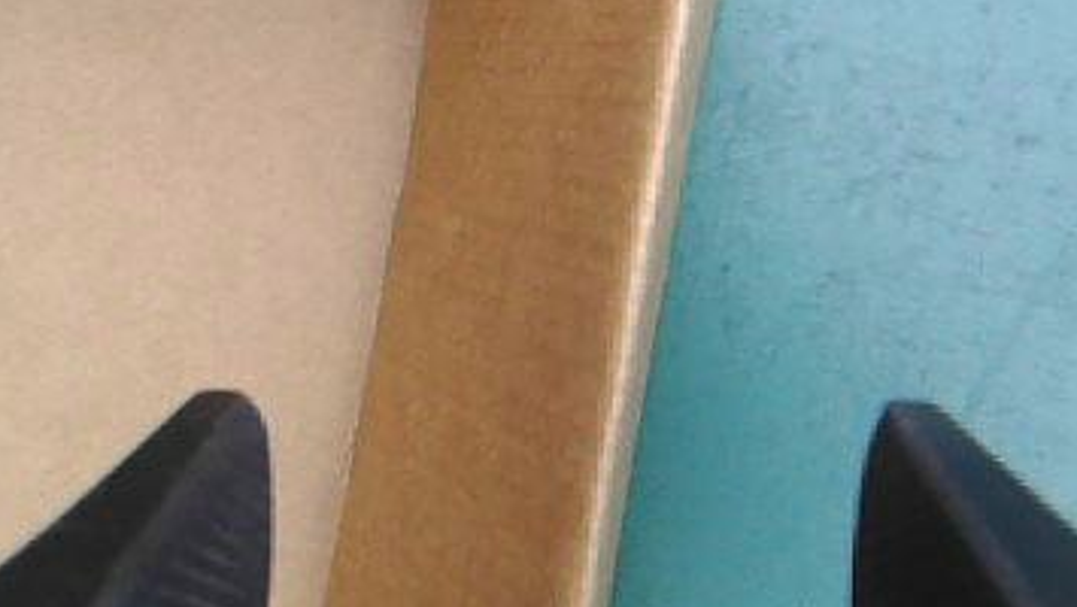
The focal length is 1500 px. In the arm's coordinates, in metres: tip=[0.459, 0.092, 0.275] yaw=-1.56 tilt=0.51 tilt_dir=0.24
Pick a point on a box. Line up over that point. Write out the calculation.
Box: pixel (80, 44)
Spot straight below the gripper: (628, 427)
Error right in the picture ≈ -0.129 m
Error up in the picture ≈ 0.072 m
Picture right, in the arm's axes = (cos(yaw), sin(yaw)) = (cos(-1.56), sin(-1.56)) = (0.011, -1.000)
Picture up, in the arm's axes = (-sin(yaw), cos(yaw)) = (1.000, 0.011)
Move = error right × picture right + error up × picture up = -0.129 × (0.011, -1.000) + 0.072 × (1.000, 0.011) = (0.071, 0.130) m
Target = tip + move = (0.459, 0.092) + (0.071, 0.130) = (0.530, 0.222) m
Length of the move = √(0.071² + 0.130²) = 0.148 m
Lined up before the move (within 0.02 m)? 0.148 ≥ 0.02, so no
